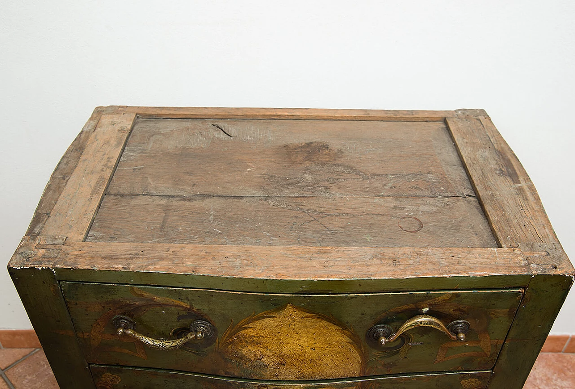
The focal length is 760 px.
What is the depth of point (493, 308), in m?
1.12
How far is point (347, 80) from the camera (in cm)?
152.5
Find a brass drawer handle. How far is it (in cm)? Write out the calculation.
Location: (162, 344)
Opposite edges: (115, 331), (211, 333)
Apparent size = sqrt((211 - 115)**2 + (333 - 331)**2) = 96 px
Real size ~ 14.2 cm
Depth = focal length * real size / apparent size = 760 * 14.2 / 96 = 112.4 cm
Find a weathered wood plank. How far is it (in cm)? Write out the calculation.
Location: (290, 262)
Opposite edges: (37, 258), (560, 270)
Apparent size = sqrt((560 - 37)**2 + (270 - 258)**2) = 523 px
Real size ~ 75.1 cm
Depth = focal length * real size / apparent size = 760 * 75.1 / 523 = 109.1 cm
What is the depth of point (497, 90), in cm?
152.7
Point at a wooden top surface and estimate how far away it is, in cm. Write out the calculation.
Location: (291, 199)
Opposite edges: (45, 195), (540, 203)
Apparent size = sqrt((540 - 45)**2 + (203 - 195)**2) = 495 px
Real size ~ 78.9 cm
Depth = focal length * real size / apparent size = 760 * 78.9 / 495 = 121.1 cm
